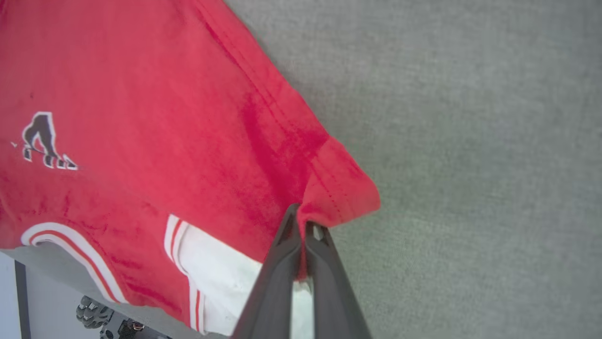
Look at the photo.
What is the depth value of the spot at pixel <313, 79>?

Roughly 5.6 inches from the viewpoint.

What's the distance to the spot at pixel <241, 76> from the camera position?

I'd estimate 5.6 inches.

How far does the camera sit from the spot at pixel <464, 219>?

Roughly 5.3 inches from the viewpoint.

From the viewpoint of this shot, is the spot at pixel <511, 187> under 10 inches away? (yes/no)

Yes.

Tell me how far it is between the spot at pixel <313, 79> and the spot at pixel <464, 219>.

Estimated: 4.8 inches.

How far off is the spot at pixel <209, 107> from whoever took this picture?

5.7 inches, roughly.

